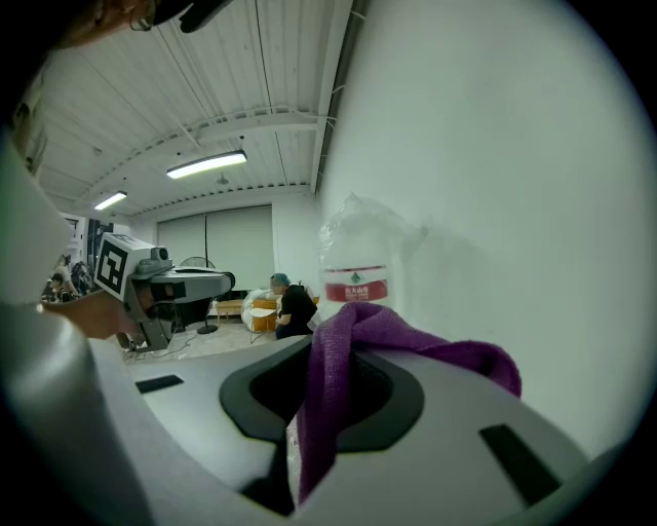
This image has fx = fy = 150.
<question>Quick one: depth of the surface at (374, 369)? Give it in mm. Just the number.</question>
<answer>61</answer>
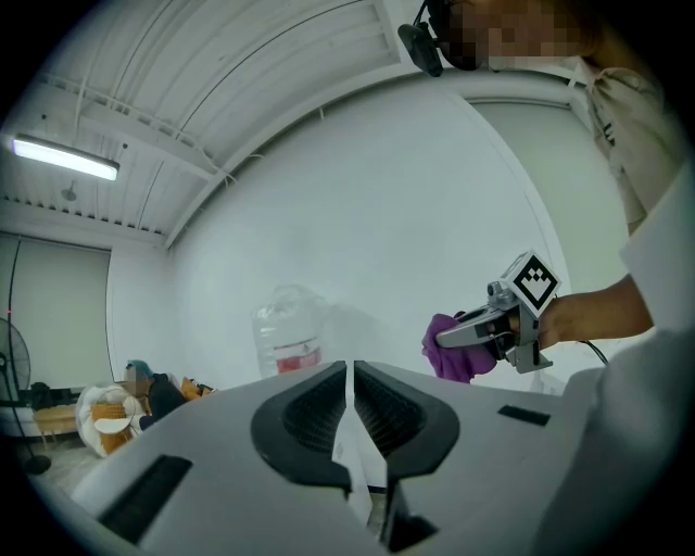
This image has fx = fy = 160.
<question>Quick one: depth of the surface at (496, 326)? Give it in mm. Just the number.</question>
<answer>170</answer>
